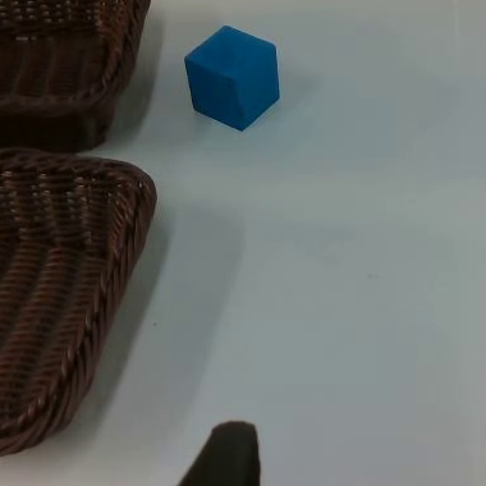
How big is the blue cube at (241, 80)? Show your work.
Physical size ≈ 7.5 cm
Endpoints: (186, 59), (278, 95)
Size in the image = sqrt((278 - 186)^2 + (95 - 59)^2) = 99 px
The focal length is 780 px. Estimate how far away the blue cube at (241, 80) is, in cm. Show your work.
Distance from the camera = focal length * physical size / size in the image = 780 * 7.5 / 99 = 59.1 cm
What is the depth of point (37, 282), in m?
0.485
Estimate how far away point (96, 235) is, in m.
0.496
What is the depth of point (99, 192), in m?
0.479
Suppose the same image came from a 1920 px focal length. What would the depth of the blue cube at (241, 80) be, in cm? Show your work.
Distance from the camera = focal length * physical size / size in the image = 1920 * 7.5 / 99 = 145.5 cm
